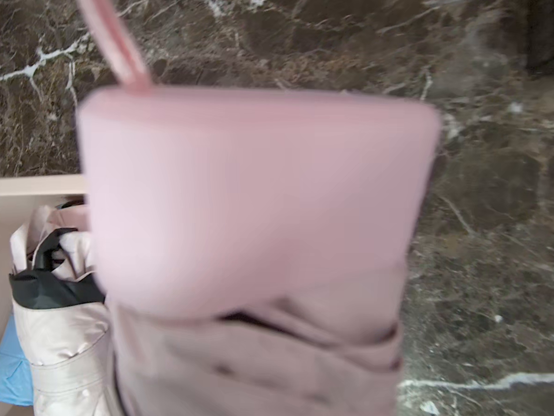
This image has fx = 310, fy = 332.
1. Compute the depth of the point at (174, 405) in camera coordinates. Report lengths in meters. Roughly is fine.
The camera depth at the point at (174, 405) is 0.06 metres.
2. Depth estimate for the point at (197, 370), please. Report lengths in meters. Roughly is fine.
The point at (197, 370) is at a depth of 0.06 metres.
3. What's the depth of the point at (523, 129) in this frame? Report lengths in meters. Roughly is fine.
The image puts the point at (523, 129) at a depth of 0.28 metres.
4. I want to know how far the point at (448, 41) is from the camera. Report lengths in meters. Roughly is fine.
From the lens, the point at (448, 41) is about 0.28 metres away.
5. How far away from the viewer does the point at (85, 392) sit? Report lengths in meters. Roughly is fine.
The point at (85, 392) lies at roughly 0.19 metres from the camera.
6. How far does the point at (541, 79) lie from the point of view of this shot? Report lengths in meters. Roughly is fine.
The point at (541, 79) has a depth from the camera of 0.28 metres.
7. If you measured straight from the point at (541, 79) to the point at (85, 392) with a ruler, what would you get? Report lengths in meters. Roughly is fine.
A string stretched from the point at (541, 79) to the point at (85, 392) would measure 0.39 metres.
